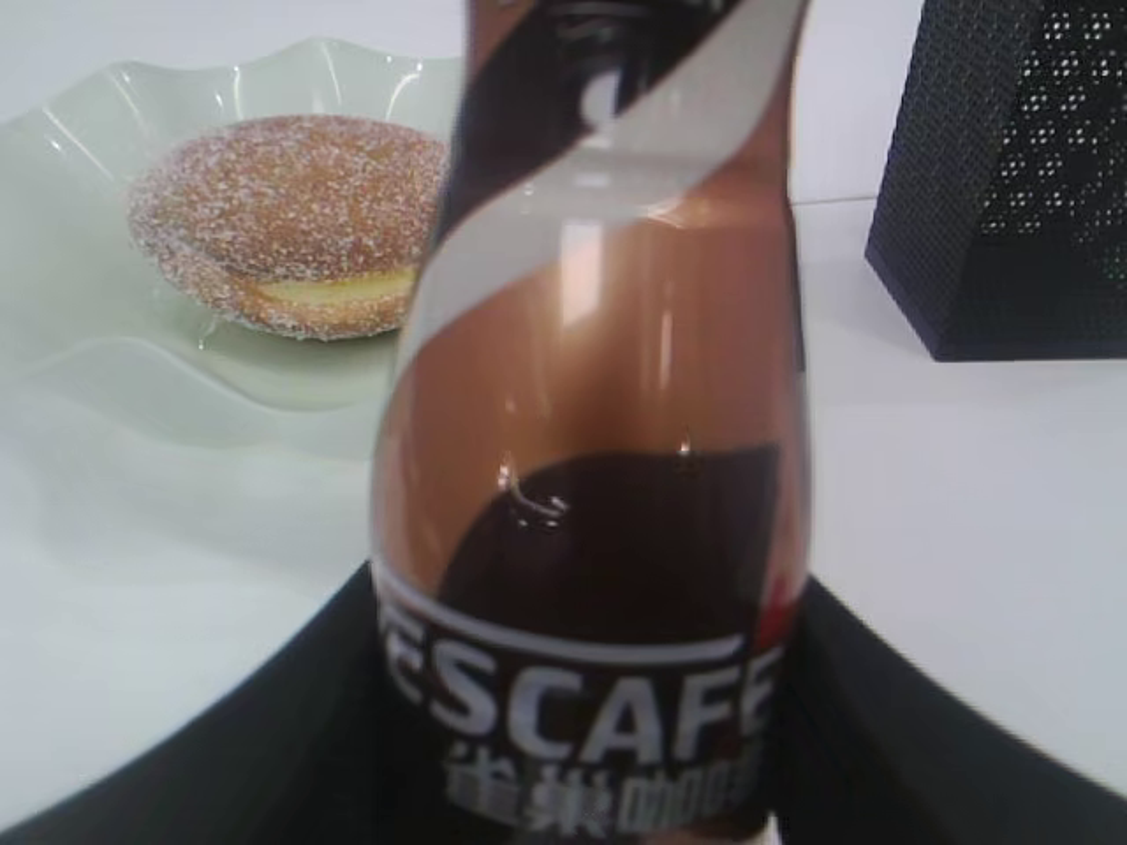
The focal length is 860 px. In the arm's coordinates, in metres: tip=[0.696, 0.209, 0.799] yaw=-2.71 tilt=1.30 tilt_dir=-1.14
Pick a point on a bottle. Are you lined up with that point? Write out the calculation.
Bottle: pixel (601, 442)
Spot straight below the gripper: (580, 621)
Gap right in the picture: about -0.001 m
Gap up in the picture: about -0.018 m, ignoring height (the point only appears above the landing spot because of the viewpoint)
Picture right, in the arm's axes = (cos(yaw), sin(yaw)) = (cos(-2.71), sin(-2.71)) = (-0.908, -0.418)
Picture up, in the arm's axes = (-sin(yaw), cos(yaw)) = (0.418, -0.908)
Move = gap right * picture right + gap up * picture up = -0.001 * (-0.908, -0.418) + (-0.018) * (0.418, -0.908) = (-0.007, 0.017) m
New position = tip + move = (0.696, 0.209) + (-0.007, 0.017) = (0.689, 0.226) m
Distance to move = sqrt((-0.007)^2 + 0.017^2) = 0.018 m
Lined up (within 0.02 m)? 0.018 < 0.02, so yes
